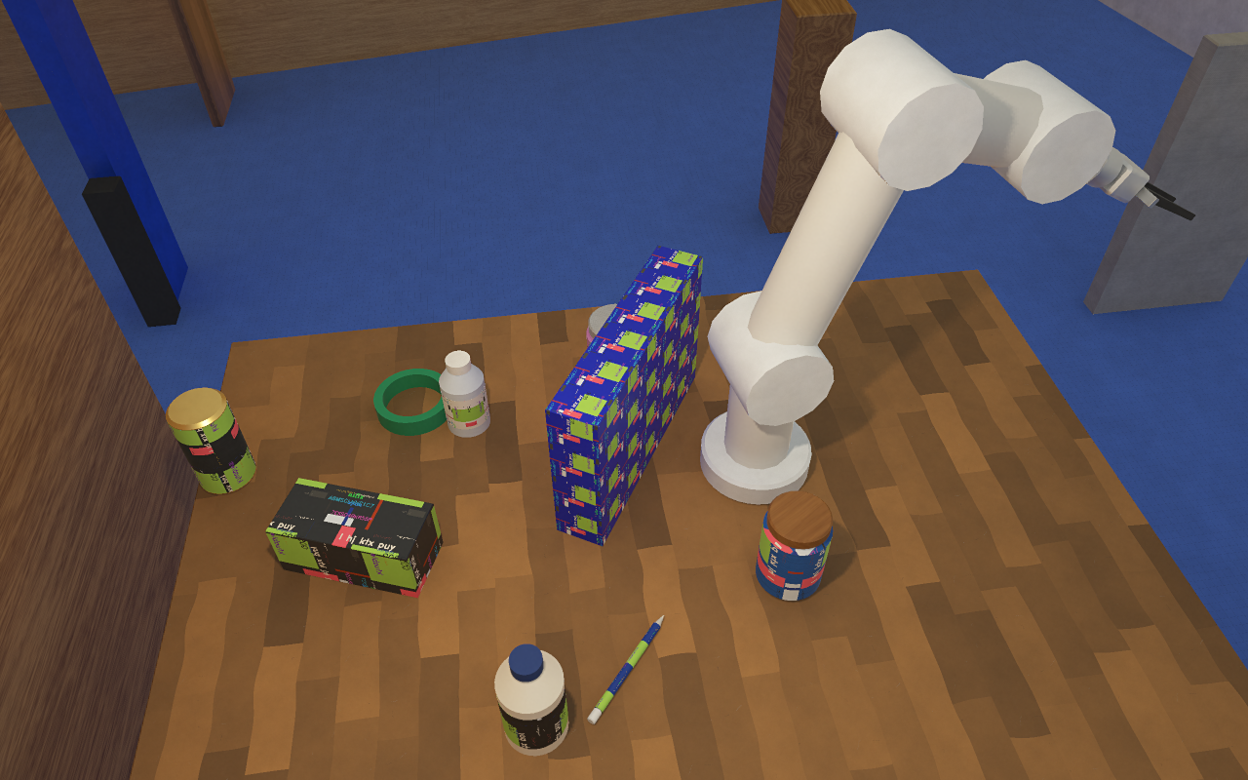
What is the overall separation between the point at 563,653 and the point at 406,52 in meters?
3.629

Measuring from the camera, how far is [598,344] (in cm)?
98.0

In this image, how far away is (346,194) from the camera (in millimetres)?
3228

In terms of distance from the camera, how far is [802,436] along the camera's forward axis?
3.643 ft

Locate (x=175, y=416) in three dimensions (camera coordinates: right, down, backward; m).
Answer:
(-0.500, 0.030, -1.021)

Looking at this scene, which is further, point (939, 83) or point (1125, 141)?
point (1125, 141)

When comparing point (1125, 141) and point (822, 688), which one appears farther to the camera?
point (1125, 141)

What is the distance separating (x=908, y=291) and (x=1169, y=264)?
68.32 inches

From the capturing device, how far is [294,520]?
3.214ft

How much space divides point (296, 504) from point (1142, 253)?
8.125 feet

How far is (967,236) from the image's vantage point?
3.027 metres

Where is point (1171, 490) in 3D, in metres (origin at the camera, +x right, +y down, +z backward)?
(1.360, 0.251, -2.274)

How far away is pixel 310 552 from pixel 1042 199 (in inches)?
33.11

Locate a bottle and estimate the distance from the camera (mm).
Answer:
[464,396], 1108 mm

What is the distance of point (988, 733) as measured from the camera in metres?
0.885

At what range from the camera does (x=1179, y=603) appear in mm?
985

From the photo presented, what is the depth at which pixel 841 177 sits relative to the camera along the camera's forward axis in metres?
0.837

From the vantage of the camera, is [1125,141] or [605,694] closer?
[605,694]
